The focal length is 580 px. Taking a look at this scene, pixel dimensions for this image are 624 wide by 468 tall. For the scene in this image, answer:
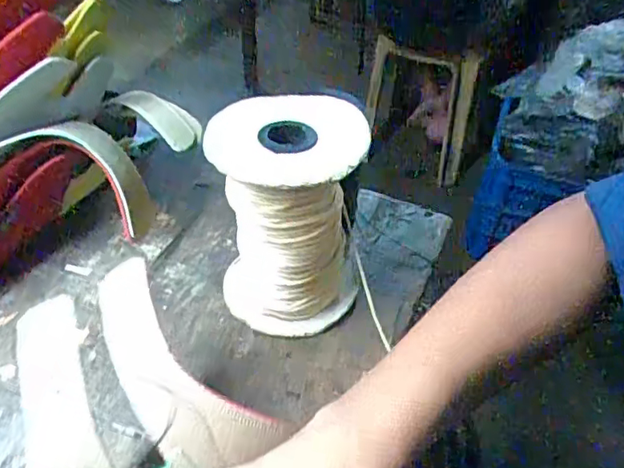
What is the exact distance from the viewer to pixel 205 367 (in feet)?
1.28

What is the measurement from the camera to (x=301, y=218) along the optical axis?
0.36m

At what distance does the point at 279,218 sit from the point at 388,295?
6.69 inches

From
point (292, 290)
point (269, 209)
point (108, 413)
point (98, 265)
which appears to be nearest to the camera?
point (108, 413)

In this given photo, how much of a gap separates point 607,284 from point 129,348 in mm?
267

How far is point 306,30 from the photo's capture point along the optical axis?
1.058 ft

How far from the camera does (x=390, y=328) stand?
498 millimetres

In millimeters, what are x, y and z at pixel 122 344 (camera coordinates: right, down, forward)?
(-103, 60, 313)

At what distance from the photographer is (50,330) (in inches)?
11.72

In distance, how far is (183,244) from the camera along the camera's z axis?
484 millimetres

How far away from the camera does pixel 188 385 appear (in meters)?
0.30

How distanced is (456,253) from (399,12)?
0.26 meters

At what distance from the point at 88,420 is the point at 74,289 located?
16.9cm

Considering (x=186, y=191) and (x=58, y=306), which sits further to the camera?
(x=186, y=191)

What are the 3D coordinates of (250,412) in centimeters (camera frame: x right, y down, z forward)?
(-3.3, 9.4, 30.4)

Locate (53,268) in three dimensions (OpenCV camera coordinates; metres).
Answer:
(-0.205, 0.027, 0.458)

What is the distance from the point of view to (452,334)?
313 mm

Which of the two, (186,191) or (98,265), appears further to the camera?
(186,191)

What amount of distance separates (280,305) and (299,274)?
34mm

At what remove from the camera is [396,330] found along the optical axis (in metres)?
0.49

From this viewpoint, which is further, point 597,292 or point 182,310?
point 182,310

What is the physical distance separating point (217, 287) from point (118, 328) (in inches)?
5.28

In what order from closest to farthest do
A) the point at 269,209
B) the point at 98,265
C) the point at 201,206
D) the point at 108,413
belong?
the point at 108,413 → the point at 269,209 → the point at 98,265 → the point at 201,206
